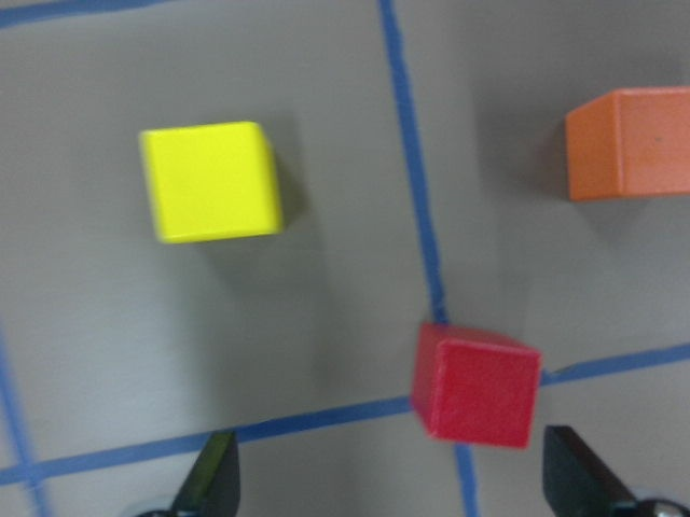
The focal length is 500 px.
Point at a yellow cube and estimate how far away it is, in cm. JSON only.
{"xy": [211, 180], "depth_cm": 21.6}
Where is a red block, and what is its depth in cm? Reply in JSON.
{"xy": [475, 387], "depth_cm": 23.2}
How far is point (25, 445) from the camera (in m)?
0.27
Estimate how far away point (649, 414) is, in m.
0.29
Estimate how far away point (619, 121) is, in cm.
22.6
